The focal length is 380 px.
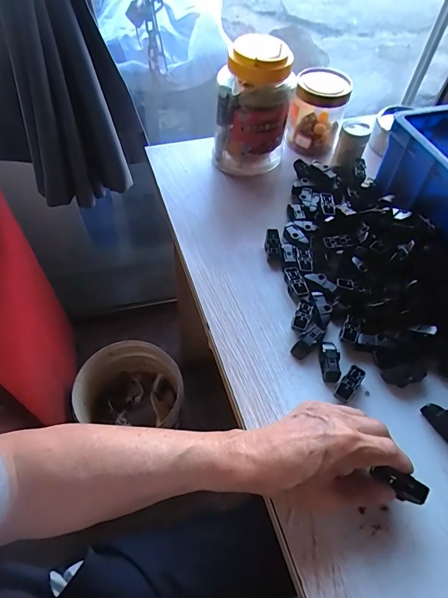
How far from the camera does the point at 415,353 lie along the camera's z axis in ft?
1.399

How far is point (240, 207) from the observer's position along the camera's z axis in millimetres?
578

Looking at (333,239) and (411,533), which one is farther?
(333,239)

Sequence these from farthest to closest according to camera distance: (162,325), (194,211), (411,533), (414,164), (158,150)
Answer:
(162,325), (158,150), (194,211), (414,164), (411,533)

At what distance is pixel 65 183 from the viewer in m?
0.678

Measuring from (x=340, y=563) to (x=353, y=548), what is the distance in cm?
1.7

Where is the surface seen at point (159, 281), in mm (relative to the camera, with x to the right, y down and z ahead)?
(-243, -67, 1431)

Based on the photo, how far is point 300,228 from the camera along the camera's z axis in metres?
0.524

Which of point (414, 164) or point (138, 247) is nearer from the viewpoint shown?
point (414, 164)

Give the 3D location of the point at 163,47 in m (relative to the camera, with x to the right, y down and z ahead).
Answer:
(-0.146, -0.607, 0.921)

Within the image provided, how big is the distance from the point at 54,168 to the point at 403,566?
0.723 metres

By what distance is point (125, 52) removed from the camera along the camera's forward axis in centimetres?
95.3

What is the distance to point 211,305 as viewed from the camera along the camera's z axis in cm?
46.8

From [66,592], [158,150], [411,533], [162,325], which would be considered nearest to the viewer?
[411,533]

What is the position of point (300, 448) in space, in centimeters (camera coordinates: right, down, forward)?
(6.3, 12.4, 31.4)

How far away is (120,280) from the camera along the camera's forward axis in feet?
4.730

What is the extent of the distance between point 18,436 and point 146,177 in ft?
2.659

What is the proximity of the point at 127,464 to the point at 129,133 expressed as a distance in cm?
57.5

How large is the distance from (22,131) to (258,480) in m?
0.637

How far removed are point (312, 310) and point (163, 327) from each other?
0.885m

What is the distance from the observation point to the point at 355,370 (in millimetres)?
412

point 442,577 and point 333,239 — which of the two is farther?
point 333,239

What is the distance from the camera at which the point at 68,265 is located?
1179mm
